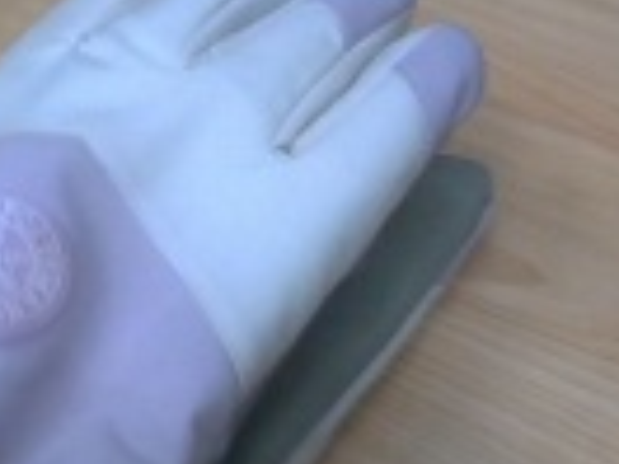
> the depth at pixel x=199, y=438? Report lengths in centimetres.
About 17.7 cm.
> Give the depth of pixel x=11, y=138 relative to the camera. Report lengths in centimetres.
About 20.0 cm.
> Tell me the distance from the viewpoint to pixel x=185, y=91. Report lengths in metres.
About 0.209 m.
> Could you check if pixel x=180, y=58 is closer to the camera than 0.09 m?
No.
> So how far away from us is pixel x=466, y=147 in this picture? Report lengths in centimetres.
About 30.1 cm.
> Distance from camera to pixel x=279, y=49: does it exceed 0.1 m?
Yes.
